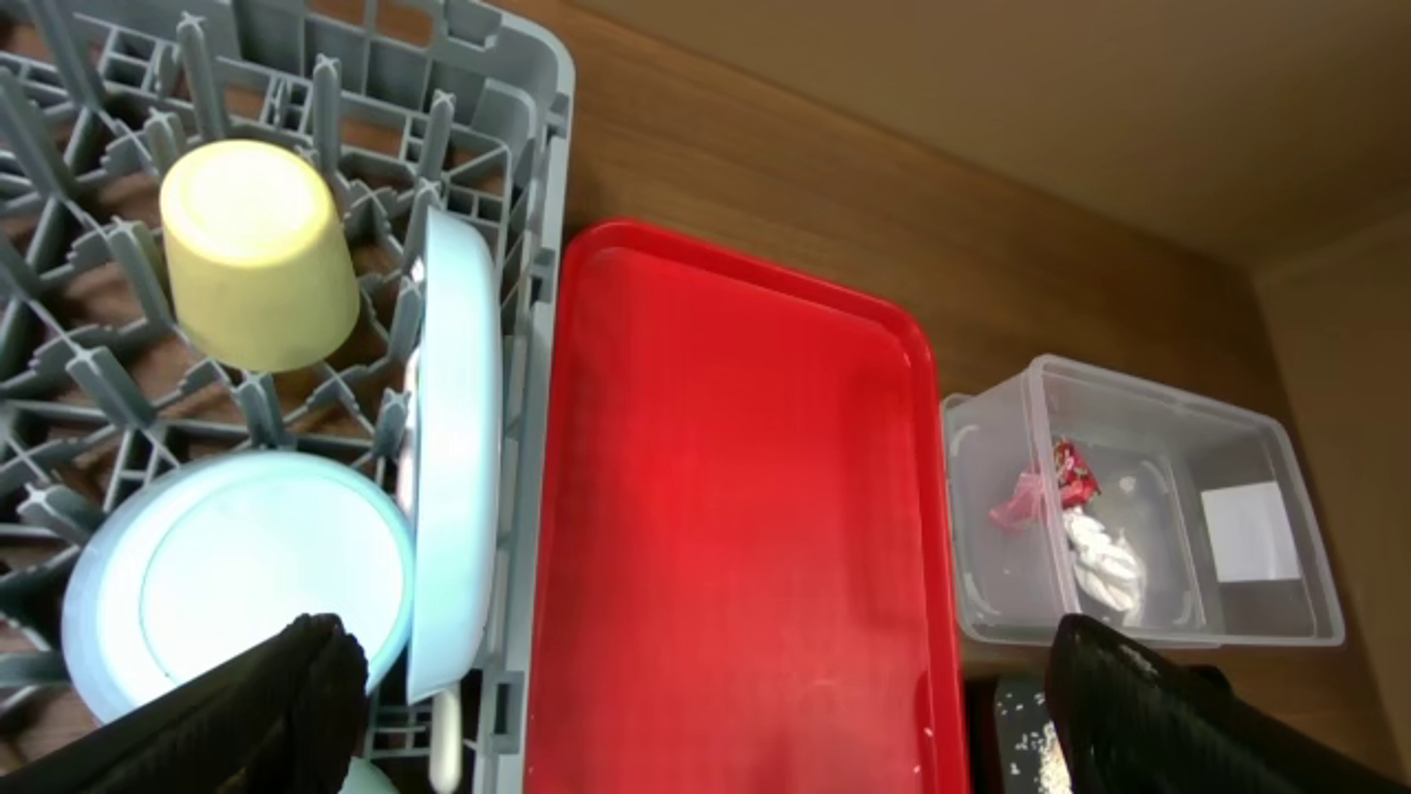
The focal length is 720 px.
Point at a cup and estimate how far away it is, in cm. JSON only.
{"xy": [261, 252], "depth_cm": 26.5}
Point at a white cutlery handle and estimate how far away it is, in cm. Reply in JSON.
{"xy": [448, 739], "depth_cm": 31.0}
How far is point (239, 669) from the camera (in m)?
0.07
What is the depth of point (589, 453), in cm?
42.1
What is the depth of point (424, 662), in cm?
21.3
